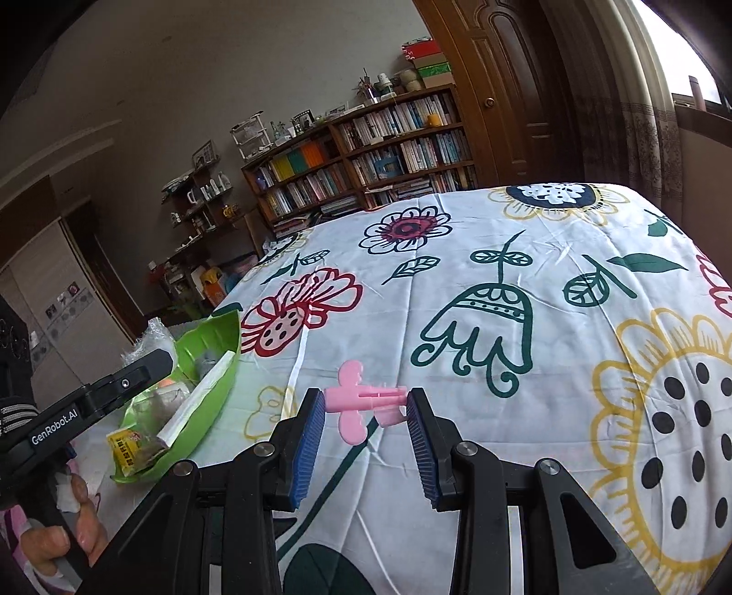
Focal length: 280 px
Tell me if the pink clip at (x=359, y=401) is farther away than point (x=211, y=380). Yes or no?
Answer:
No.
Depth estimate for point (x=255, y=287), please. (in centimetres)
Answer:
46.2cm.
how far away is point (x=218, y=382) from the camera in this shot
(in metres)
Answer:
0.229m.
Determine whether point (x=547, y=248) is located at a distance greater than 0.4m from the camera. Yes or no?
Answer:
No.
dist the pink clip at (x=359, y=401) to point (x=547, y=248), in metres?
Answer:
0.269m.
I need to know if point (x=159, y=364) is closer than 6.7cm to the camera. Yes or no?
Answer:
No.
